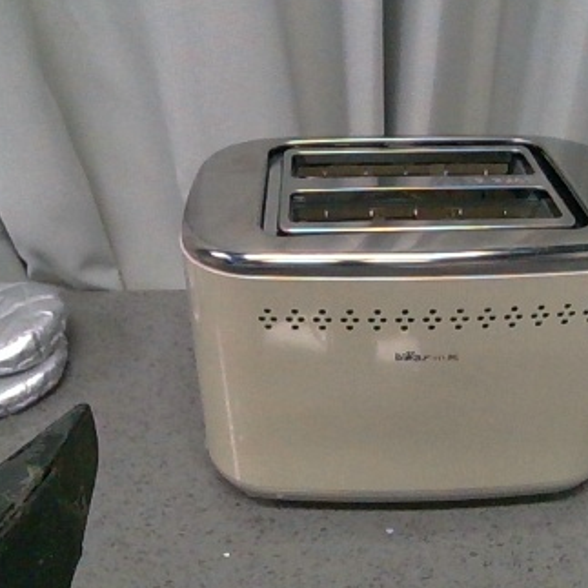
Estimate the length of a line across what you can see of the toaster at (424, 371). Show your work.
Actual size ≈ 21.8 cm
Edge pixels: (422, 140), (426, 500)
Apparent size = sqrt((426 - 422)^2 + (500 - 140)^2) = 360 px
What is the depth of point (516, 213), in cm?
38.2
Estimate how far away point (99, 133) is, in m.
0.597
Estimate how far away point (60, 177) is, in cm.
57.6
